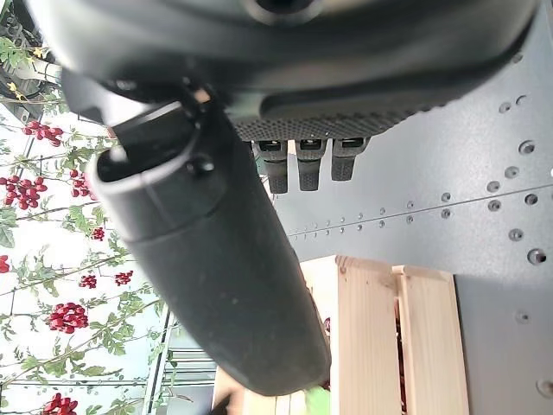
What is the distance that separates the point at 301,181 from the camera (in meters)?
0.167

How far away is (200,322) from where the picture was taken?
0.067 m

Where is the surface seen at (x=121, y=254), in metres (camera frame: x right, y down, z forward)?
(-0.597, 0.171, 1.040)

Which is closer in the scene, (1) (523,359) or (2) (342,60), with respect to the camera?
(2) (342,60)

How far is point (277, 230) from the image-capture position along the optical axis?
0.235 feet

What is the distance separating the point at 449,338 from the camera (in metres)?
0.228

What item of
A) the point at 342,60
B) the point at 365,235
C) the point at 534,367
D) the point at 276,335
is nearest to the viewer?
the point at 342,60

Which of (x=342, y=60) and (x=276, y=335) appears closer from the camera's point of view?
(x=342, y=60)

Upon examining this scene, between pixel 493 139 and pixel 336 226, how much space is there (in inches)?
9.88

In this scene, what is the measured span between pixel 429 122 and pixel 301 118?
32.3cm

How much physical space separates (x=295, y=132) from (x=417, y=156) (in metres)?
0.303

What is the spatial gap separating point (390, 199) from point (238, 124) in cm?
33.1

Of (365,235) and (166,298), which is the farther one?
(365,235)

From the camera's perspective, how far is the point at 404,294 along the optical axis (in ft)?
0.743

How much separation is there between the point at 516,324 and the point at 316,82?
0.856ft

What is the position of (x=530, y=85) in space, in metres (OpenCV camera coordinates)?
(0.218, -0.106, 0.227)

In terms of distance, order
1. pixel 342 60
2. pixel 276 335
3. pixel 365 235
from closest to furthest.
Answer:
1. pixel 342 60
2. pixel 276 335
3. pixel 365 235

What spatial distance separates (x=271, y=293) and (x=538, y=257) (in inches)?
9.44

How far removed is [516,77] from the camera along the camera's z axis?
0.785 feet

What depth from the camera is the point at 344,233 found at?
0.435m

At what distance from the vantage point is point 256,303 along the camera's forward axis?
68 millimetres

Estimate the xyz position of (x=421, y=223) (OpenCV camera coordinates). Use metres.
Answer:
(0.167, 0.014, 0.303)

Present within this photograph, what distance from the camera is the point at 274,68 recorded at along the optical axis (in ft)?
0.153
